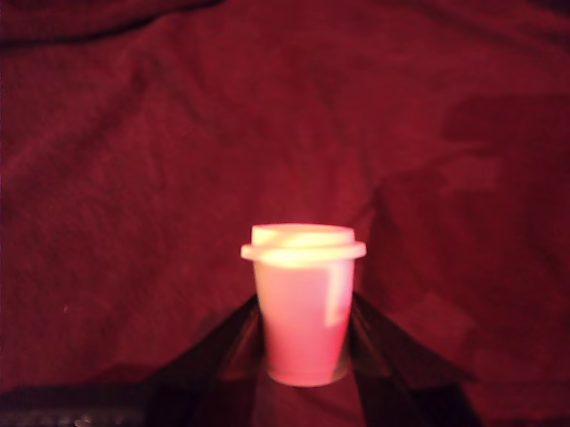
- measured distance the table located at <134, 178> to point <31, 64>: 11.2 cm
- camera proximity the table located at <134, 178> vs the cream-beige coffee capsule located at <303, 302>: the cream-beige coffee capsule
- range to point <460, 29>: 28.8 cm
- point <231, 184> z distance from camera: 25.1 cm
